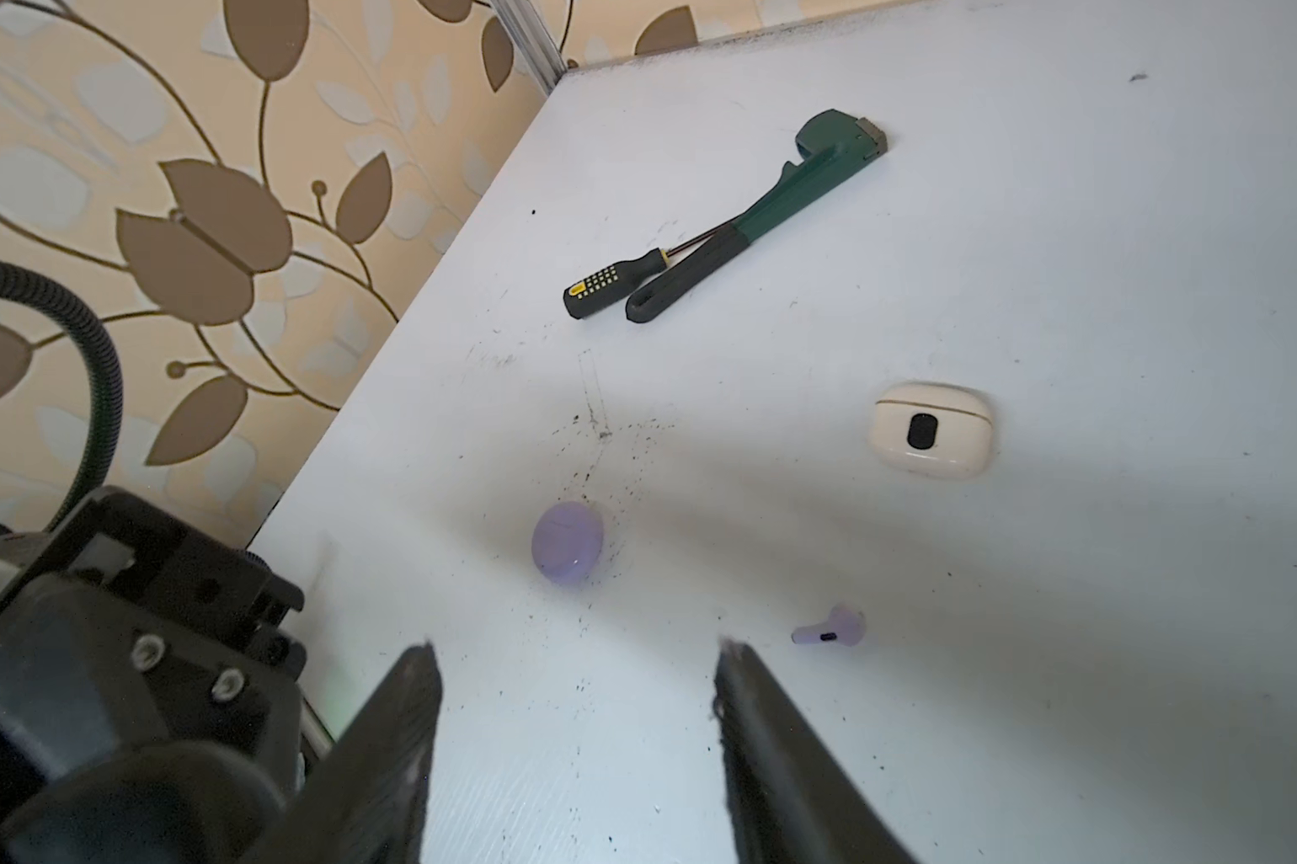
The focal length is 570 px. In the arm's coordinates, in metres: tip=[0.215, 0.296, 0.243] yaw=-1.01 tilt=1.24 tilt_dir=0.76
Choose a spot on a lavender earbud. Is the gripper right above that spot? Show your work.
Lavender earbud: pixel (831, 627)
Going straight down, the gripper lands at: (834, 801)
Offset right in the picture ≈ 0.020 m
Offset up in the picture ≈ 0.063 m
Picture right, in the arm's axes = (cos(yaw), sin(yaw)) = (cos(-1.01), sin(-1.01)) = (0.532, -0.847)
Picture up, in the arm's axes = (-sin(yaw), cos(yaw)) = (0.847, 0.532)
Move = offset right · picture right + offset up · picture up = 0.020 · (0.532, -0.847) + 0.063 · (0.847, 0.532) = (0.064, 0.017) m
Target = tip + move = (0.215, 0.296) + (0.064, 0.017) = (0.279, 0.313) m
Length of the move = √(0.064² + 0.017²) = 0.066 m
Lined up (within 0.02 m)? 0.066 ≥ 0.02, so no
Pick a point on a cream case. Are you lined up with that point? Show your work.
Cream case: pixel (932, 434)
Going straight down, the gripper lands at: (834, 801)
Offset right in the picture ≈ 0.093 m
Offset up in the picture ≈ 0.133 m
Picture right, in the arm's axes = (cos(yaw), sin(yaw)) = (cos(-1.01), sin(-1.01)) = (0.532, -0.847)
Picture up, in the arm's axes = (-sin(yaw), cos(yaw)) = (0.847, 0.532)
Move = offset right · picture right + offset up · picture up = 0.093 · (0.532, -0.847) + 0.133 · (0.847, 0.532) = (0.162, -0.008) m
Target = tip + move = (0.215, 0.296) + (0.162, -0.008) = (0.377, 0.288) m
Length of the move = √(0.162² + (-0.008)²) = 0.162 m
Lined up (within 0.02 m)? 0.162 ≥ 0.02, so no
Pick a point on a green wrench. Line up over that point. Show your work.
Green wrench: pixel (762, 223)
Going straight down, the gripper lands at: (834, 801)
Offset right in the picture ≈ 0.050 m, after correcting for the viewing angle (in raw pixels, the point is left of the landing spot)
Offset up in the picture ≈ 0.332 m
Picture right, in the arm's axes = (cos(yaw), sin(yaw)) = (cos(-1.01), sin(-1.01)) = (0.532, -0.847)
Picture up, in the arm's axes = (-sin(yaw), cos(yaw)) = (0.847, 0.532)
Move = offset right · picture right + offset up · picture up = 0.050 · (0.532, -0.847) + 0.332 · (0.847, 0.532) = (0.308, 0.134) m
Target = tip + move = (0.215, 0.296) + (0.308, 0.134) = (0.523, 0.430) m
Length of the move = √(0.308² + 0.134²) = 0.336 m
Already lined up (within 0.02 m)? 0.336 ≥ 0.02, so no
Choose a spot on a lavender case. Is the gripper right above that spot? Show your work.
Lavender case: pixel (568, 543)
Going straight down, the gripper lands at: (834, 801)
Offset right in the picture ≈ -0.120 m
Offset up in the picture ≈ 0.130 m
Picture right, in the arm's axes = (cos(yaw), sin(yaw)) = (cos(-1.01), sin(-1.01)) = (0.532, -0.847)
Picture up, in the arm's axes = (-sin(yaw), cos(yaw)) = (0.847, 0.532)
Move = offset right · picture right + offset up · picture up = -0.120 · (0.532, -0.847) + 0.130 · (0.847, 0.532) = (0.046, 0.171) m
Target = tip + move = (0.215, 0.296) + (0.046, 0.171) = (0.261, 0.467) m
Length of the move = √(0.046² + 0.171²) = 0.177 m
Lined up (within 0.02 m)? 0.177 ≥ 0.02, so no
